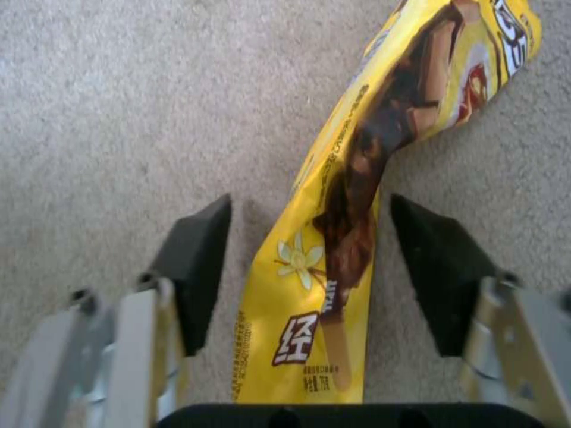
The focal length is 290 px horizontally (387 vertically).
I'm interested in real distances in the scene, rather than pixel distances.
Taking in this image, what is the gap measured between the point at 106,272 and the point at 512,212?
192 millimetres

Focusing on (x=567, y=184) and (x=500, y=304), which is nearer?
(x=500, y=304)

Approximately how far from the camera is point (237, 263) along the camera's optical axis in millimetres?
137

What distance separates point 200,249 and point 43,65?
0.132m

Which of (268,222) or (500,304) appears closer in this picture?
(500,304)

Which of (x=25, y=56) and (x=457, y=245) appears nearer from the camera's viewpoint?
(x=457, y=245)

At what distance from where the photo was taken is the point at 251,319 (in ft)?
0.323

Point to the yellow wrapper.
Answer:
(357, 196)

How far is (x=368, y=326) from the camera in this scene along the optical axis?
130 millimetres

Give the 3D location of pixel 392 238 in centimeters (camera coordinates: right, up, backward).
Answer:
(5.0, -0.8, -13.4)

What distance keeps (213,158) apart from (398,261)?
3.71 inches

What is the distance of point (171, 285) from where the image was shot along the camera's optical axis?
78mm

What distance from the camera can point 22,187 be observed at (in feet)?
0.474

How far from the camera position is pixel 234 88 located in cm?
14.1

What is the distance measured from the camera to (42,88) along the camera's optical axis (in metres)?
0.147

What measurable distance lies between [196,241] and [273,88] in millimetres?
74

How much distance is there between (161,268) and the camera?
8.3 centimetres

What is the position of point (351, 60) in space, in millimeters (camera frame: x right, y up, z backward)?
(32, 56, -139)
